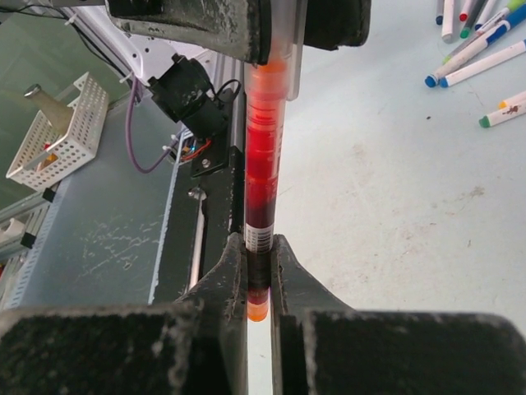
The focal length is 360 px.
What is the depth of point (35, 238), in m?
0.757
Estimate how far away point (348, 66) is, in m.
0.548
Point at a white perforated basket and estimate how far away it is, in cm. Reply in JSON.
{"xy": [73, 147], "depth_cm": 79.6}
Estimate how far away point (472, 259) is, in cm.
31.2
